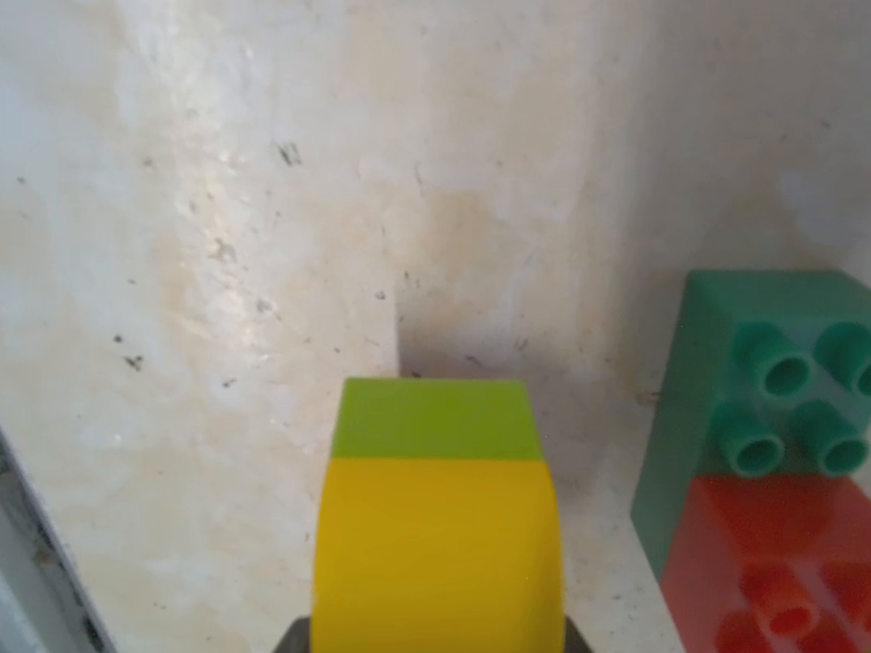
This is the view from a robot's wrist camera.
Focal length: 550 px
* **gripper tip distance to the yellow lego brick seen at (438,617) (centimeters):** 3
